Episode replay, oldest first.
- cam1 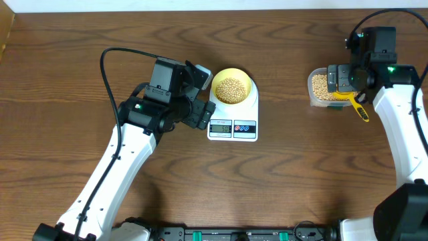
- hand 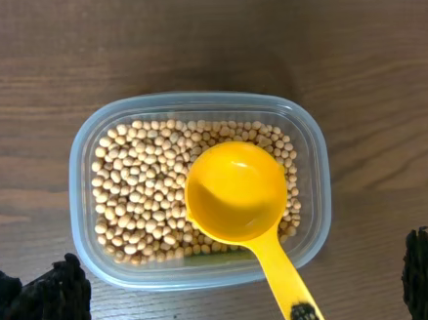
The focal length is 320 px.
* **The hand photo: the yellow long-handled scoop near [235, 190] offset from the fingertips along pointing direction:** 11.1 centimeters
